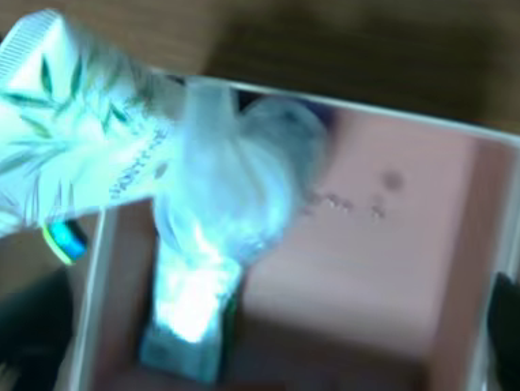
Question: How far are the pincers' tips from the box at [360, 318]?
a) 118 mm b) 215 mm
Answer: b

Question: How far are the pincers' tips from the packet at [48, 151]?
a) 140 mm b) 76 mm
Answer: b

